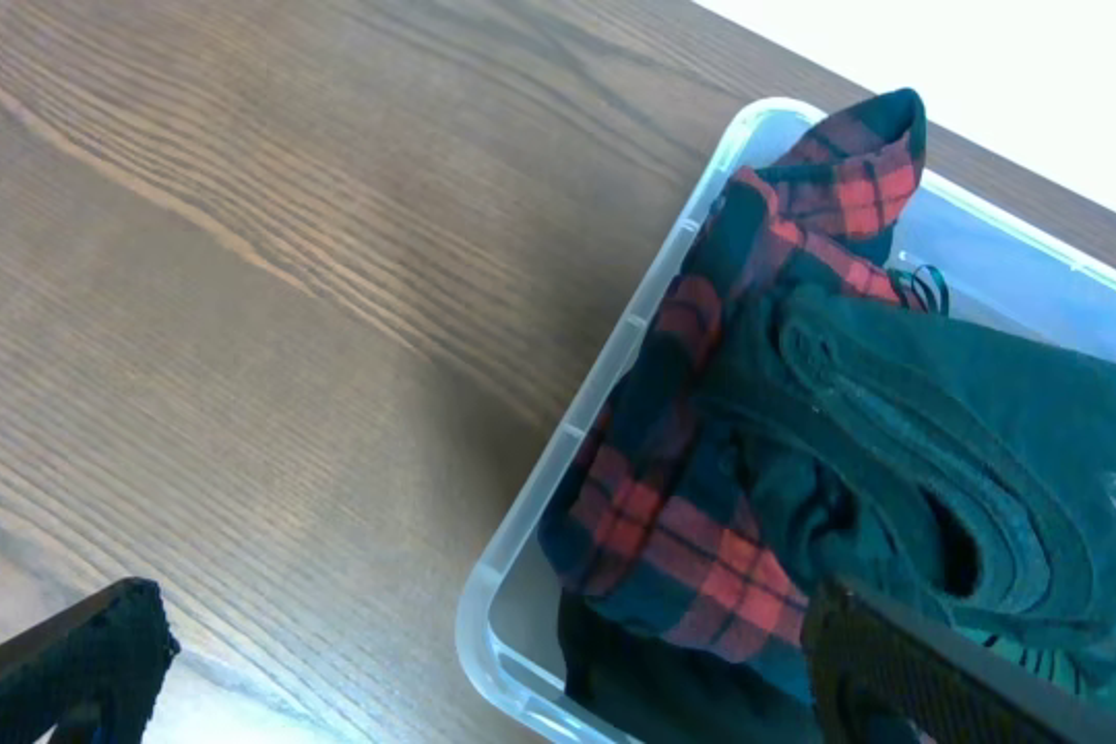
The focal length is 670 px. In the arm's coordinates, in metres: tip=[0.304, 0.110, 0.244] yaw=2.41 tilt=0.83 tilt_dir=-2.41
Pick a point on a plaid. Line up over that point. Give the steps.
Plaid: at (652, 540)
Going straight down, the gripper lands at: (408, 626)
Offset right in the picture: about 0.081 m
Offset up in the picture: about 0.028 m
Picture right, in the arm's axes = (cos(yaw), sin(yaw)) = (cos(2.41), sin(2.41)) = (-0.744, 0.668)
Picture up, in the arm's axes = (-sin(yaw), cos(yaw)) = (-0.668, -0.744)
Move = offset right * picture right + offset up * picture up = 0.081 * (-0.744, 0.668) + 0.028 * (-0.668, -0.744) = (-0.079, 0.033) m
Target = tip + move = (0.304, 0.110) + (-0.079, 0.033) = (0.225, 0.143) m
Length of the move = sqrt((-0.079)^2 + 0.033^2) = 0.086 m
Lined up already (within 0.02 m)? 0.086 >= 0.02, so no
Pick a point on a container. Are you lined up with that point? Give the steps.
Container: at (1036, 290)
Going straight down, the gripper lands at: (408, 626)
Offset right in the picture: about 0.266 m
Offset up in the picture: about 0.139 m
Picture right, in the arm's axes = (cos(yaw), sin(yaw)) = (cos(2.41), sin(2.41)) = (-0.744, 0.668)
Picture up, in the arm's axes = (-sin(yaw), cos(yaw)) = (-0.668, -0.744)
Move = offset right * picture right + offset up * picture up = 0.266 * (-0.744, 0.668) + 0.139 * (-0.668, -0.744) = (-0.291, 0.074) m
Target = tip + move = (0.304, 0.110) + (-0.291, 0.074) = (0.013, 0.184) m
Length of the move = sqrt((-0.291)^2 + 0.074^2) = 0.300 m
Lined up (within 0.02 m)? 0.300 >= 0.02, so no
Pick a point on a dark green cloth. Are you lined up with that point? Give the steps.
Dark green cloth: at (931, 430)
Going straight down, the gripper lands at: (408, 626)
Offset right in the picture: about 0.158 m
Offset up in the picture: about 0.058 m
Picture right, in the arm's axes = (cos(yaw), sin(yaw)) = (cos(2.41), sin(2.41)) = (-0.744, 0.668)
Picture up, in the arm's axes = (-sin(yaw), cos(yaw)) = (-0.668, -0.744)
Move = offset right * picture right + offset up * picture up = 0.158 * (-0.744, 0.668) + 0.058 * (-0.668, -0.744) = (-0.156, 0.062) m
Target = tip + move = (0.304, 0.110) + (-0.156, 0.062) = (0.148, 0.172) m
Length of the move = sqrt((-0.156)^2 + 0.062^2) = 0.168 m
Lined up (within 0.02 m)? 0.168 >= 0.02, so no
